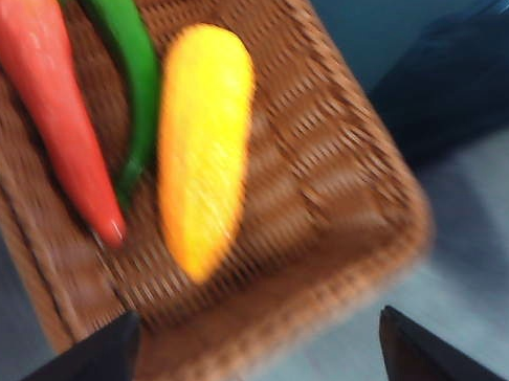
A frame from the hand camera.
To widen the gap from the yellow-orange corn at 203,149, which vertical direction should the gripper move in the picture?
a: up b: down
b
robot gripper, reach the green pepper at 118,50: which vertical image direction?
a: up b: down
a
would sliding the green pepper at 118,50 to the right take it further from the gripper?
a: Yes b: No
b
right or left: where does the yellow-orange corn at 203,149 have to go to get to the brown wicker basket at 337,197?
a: right b: left
a
Which way does the green pepper at 118,50 have to go in the picture to reach the brown wicker basket at 337,197? Up or down?
a: up b: down
b
